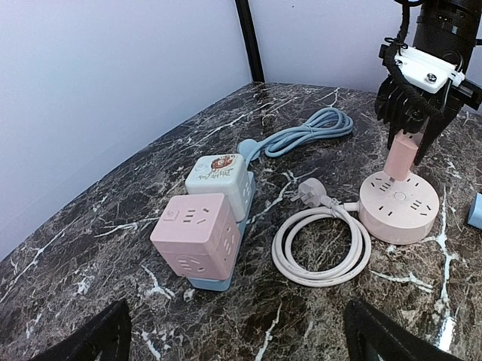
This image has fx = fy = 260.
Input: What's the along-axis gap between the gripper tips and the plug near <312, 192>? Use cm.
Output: 20.4 cm
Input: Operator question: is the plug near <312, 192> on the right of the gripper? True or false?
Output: true
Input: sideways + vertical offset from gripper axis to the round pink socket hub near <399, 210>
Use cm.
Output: right by 17.5 cm, down by 4.0 cm
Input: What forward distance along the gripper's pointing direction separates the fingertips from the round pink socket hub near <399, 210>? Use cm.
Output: 14.5 cm
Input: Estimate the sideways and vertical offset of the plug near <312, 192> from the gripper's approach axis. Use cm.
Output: right by 8.8 cm, down by 4.5 cm
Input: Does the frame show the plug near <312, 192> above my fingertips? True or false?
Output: true
